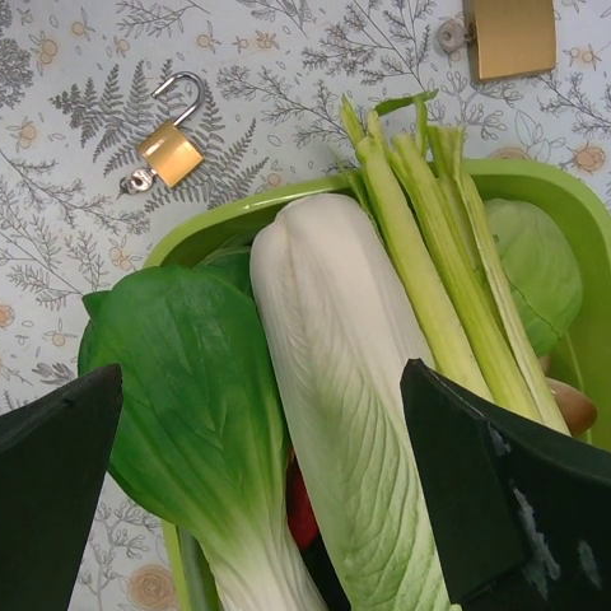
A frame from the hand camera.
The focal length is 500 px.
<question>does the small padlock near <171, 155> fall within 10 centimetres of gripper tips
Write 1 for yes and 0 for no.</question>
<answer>0</answer>
